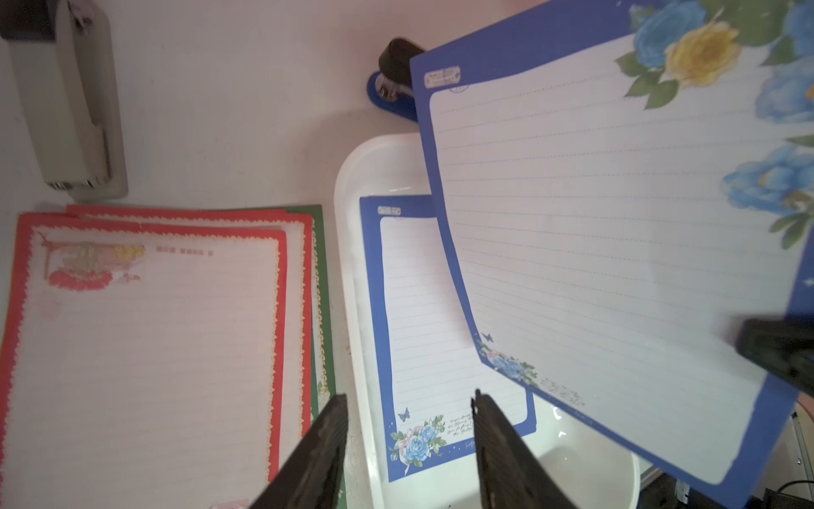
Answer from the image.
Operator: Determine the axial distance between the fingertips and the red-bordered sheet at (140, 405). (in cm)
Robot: 7.7 cm.
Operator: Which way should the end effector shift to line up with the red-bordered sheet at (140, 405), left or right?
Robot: Left.
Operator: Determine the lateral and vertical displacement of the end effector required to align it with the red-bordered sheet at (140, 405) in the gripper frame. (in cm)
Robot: 20.0 cm to the left, 10.3 cm down.
